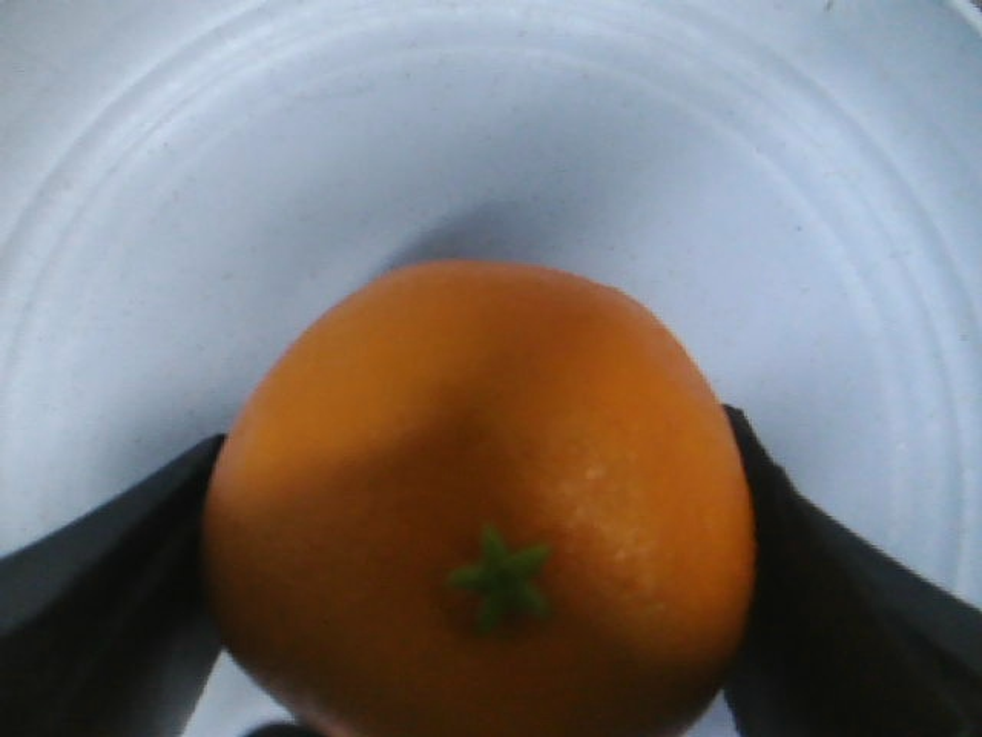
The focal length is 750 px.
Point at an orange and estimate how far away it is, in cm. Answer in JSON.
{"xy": [507, 407], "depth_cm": 8.3}
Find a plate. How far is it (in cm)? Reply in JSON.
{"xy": [758, 165], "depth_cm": 15.0}
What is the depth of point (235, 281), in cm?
15.1
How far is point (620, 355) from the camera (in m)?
0.09
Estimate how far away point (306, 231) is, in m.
0.15
